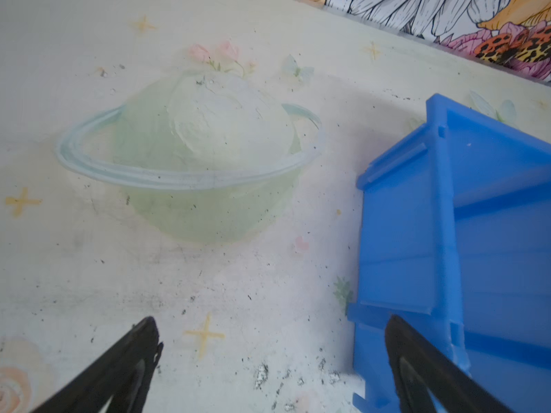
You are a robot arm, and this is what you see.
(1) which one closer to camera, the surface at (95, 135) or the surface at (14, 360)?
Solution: surface at (14, 360)
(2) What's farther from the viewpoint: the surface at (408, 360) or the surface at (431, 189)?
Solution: surface at (431, 189)
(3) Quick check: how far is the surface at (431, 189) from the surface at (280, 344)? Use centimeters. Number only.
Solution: 17.7
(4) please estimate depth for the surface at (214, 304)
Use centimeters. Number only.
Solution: 21.0
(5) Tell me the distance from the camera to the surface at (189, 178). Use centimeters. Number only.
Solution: 23.4
